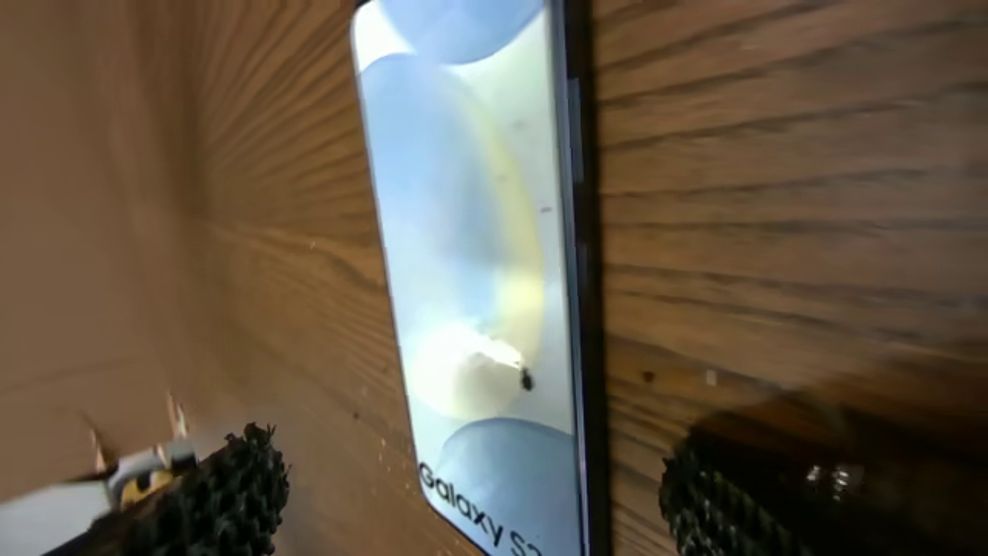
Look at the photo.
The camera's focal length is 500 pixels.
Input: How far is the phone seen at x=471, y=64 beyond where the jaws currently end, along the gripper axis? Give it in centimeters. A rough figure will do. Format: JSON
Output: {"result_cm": 4}
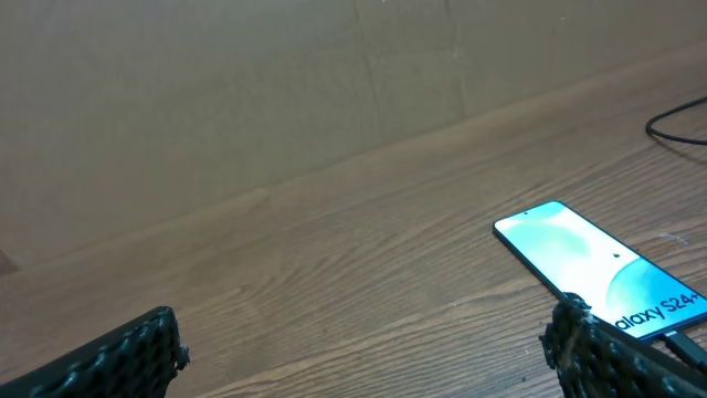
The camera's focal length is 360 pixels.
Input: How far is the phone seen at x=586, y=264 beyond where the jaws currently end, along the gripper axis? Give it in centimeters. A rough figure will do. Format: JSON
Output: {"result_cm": 17}
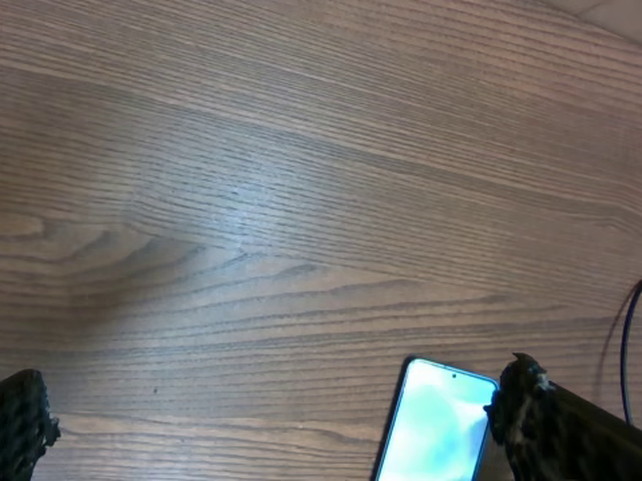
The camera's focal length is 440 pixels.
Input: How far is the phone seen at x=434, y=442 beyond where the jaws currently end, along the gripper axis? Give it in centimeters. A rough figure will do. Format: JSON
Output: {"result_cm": 18}
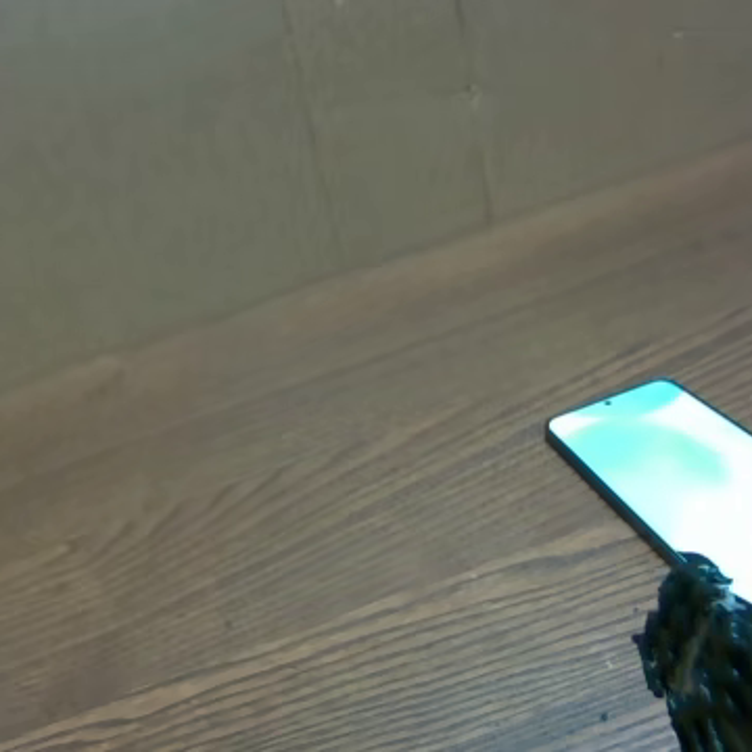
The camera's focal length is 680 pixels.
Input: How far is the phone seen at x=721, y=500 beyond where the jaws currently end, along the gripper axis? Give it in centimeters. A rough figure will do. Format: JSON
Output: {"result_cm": 17}
